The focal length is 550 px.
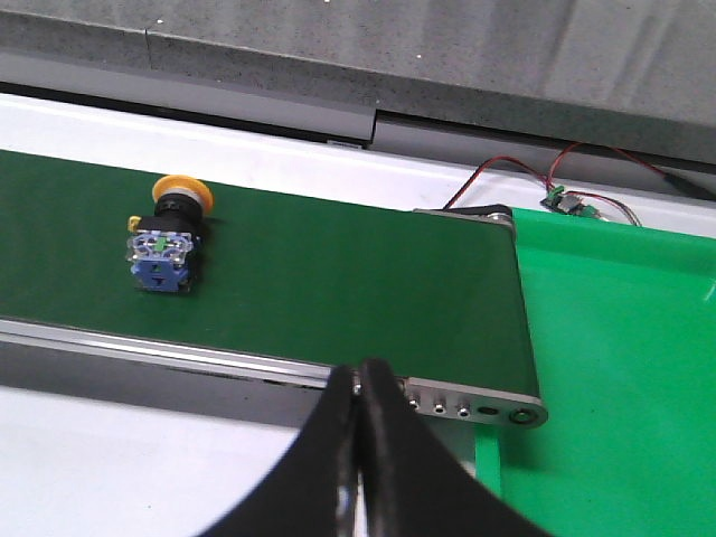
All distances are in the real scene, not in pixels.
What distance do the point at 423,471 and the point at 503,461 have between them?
305 millimetres

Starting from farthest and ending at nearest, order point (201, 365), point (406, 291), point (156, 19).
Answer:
point (156, 19) > point (406, 291) > point (201, 365)

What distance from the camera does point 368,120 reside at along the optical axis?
56.9cm

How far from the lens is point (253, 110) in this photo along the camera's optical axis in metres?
0.572

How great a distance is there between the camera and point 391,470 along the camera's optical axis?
0.242ft

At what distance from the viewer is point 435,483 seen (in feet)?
0.230

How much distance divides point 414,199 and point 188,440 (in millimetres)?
303

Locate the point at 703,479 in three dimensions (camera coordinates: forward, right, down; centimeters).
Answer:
(35.3, 22.2, 14.3)

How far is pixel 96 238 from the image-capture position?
0.355 meters

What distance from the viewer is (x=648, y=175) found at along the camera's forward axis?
579 mm

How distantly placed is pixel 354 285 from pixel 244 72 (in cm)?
28.1

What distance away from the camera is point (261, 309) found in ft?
1.084

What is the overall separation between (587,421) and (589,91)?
0.324 metres

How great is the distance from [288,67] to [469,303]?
11.77 inches

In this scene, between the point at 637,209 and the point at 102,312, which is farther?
the point at 637,209

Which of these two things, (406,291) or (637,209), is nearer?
(406,291)

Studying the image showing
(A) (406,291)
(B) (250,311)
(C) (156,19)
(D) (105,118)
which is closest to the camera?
(B) (250,311)

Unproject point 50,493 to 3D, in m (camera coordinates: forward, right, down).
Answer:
(0.305, -0.167, 0.131)

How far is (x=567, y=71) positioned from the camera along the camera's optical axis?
56.8 centimetres

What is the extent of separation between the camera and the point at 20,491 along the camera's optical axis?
30.4 cm

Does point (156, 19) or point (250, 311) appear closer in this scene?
point (250, 311)

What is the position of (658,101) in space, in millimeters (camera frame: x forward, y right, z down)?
(540, 295, -150)

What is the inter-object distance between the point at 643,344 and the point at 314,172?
325mm
